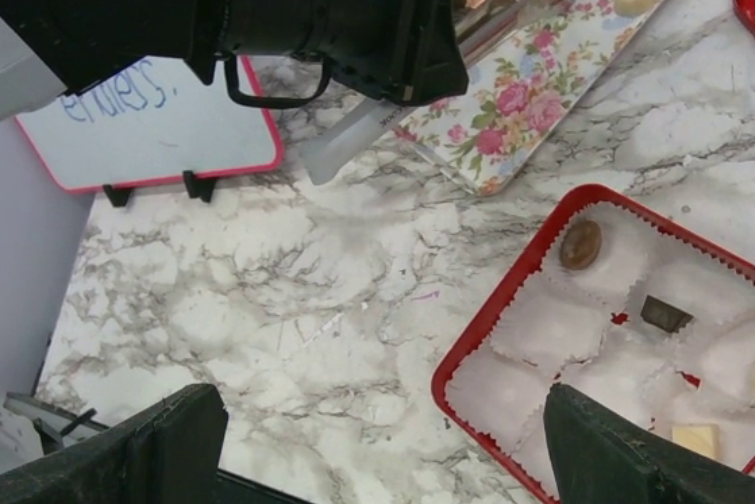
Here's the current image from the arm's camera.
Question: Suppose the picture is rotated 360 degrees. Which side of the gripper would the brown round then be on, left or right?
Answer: right

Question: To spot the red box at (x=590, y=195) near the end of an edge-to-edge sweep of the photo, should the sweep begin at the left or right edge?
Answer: left

